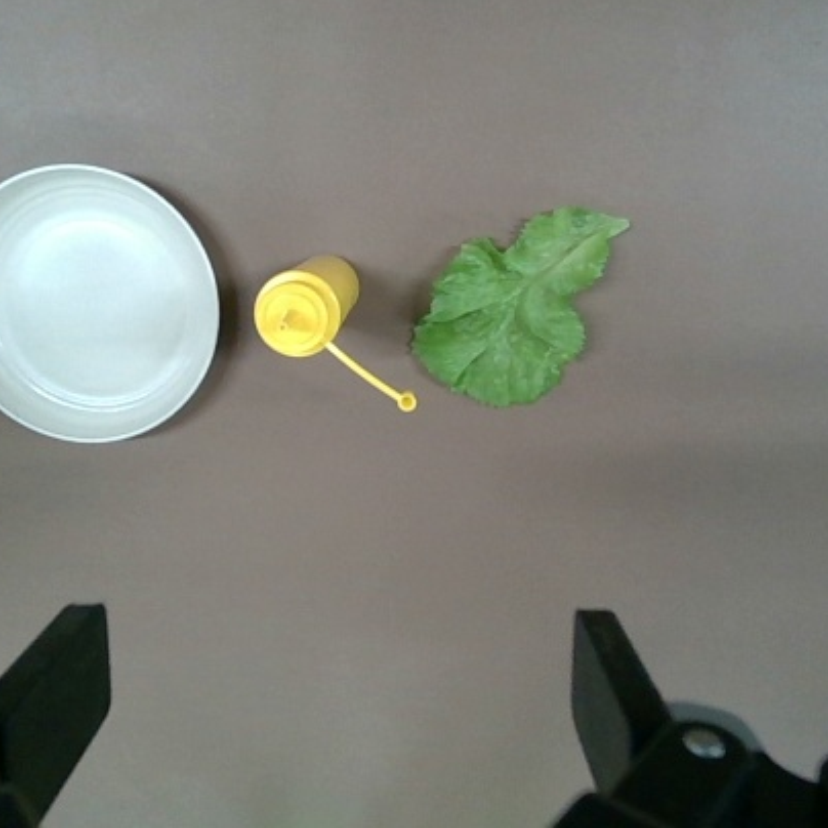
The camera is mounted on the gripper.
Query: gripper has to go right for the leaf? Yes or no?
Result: Yes
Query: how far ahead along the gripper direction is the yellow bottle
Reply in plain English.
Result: The forward offset of the yellow bottle from the gripper's fingertips along the approach axis is 10.8 inches.
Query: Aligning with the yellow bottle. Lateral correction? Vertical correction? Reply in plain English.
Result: Pointing the fingers straight at the yellow bottle calls for a shift of 1.6 inches to the left and 1.8 inches up.
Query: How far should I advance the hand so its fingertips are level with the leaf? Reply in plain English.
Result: The remaining forward travel before the fingers are even with the leaf is 16.3 inches.
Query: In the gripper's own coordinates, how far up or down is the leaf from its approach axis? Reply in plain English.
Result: Relative to where the jaws point in the wrist view, the leaf is 0.5 inches up.
